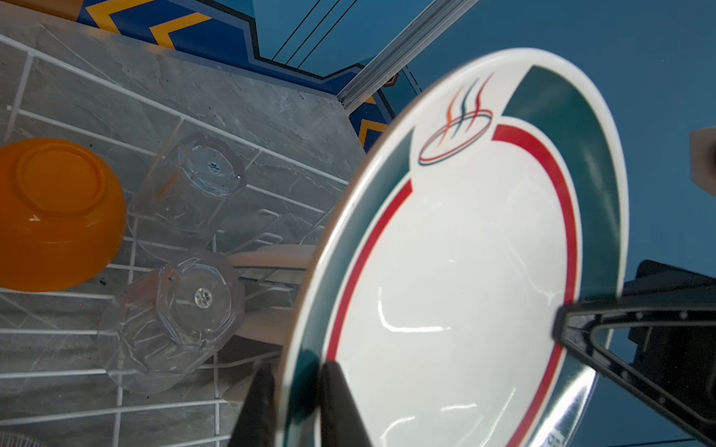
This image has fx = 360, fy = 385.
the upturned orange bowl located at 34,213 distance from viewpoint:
20.6 centimetres.
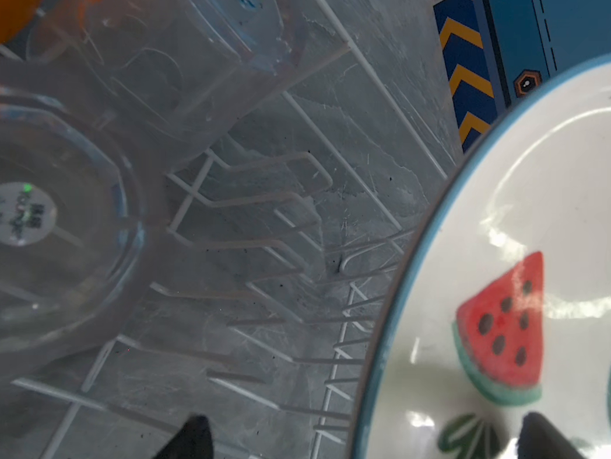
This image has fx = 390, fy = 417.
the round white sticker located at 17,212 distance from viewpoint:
10.0 centimetres.
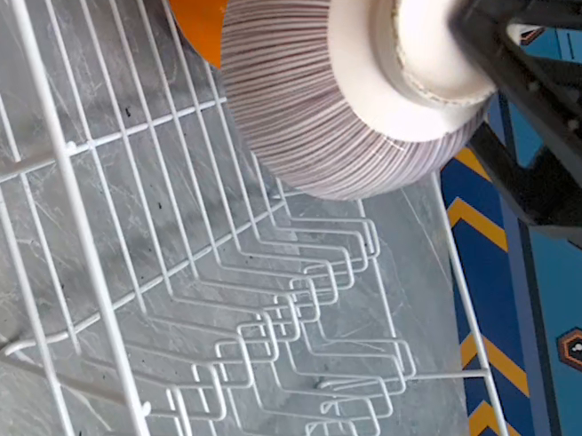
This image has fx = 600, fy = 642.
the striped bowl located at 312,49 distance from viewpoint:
22.3 centimetres.
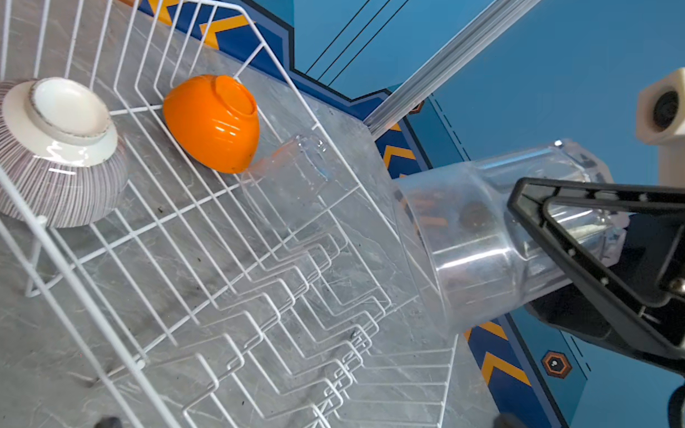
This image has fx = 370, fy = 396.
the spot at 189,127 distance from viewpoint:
37.7 centimetres.
